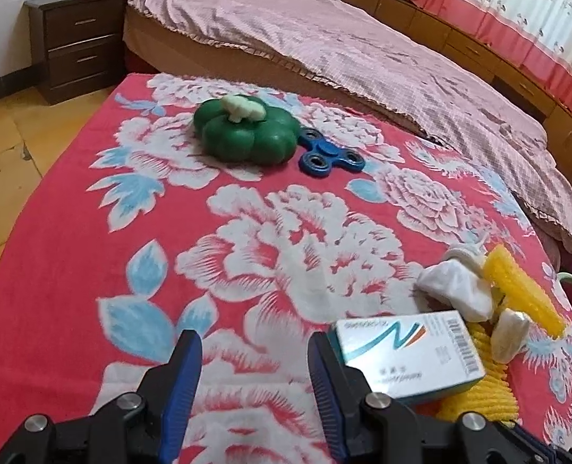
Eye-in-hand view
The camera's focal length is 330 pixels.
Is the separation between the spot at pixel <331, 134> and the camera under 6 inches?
no
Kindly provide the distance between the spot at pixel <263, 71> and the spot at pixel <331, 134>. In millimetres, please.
around 669 millimetres
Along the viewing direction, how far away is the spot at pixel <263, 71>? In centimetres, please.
around 88.6 centimetres
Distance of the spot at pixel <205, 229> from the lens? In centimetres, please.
around 20.4 centimetres
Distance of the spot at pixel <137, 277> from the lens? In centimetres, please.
around 16.7 centimetres
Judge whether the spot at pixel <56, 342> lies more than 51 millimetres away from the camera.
yes
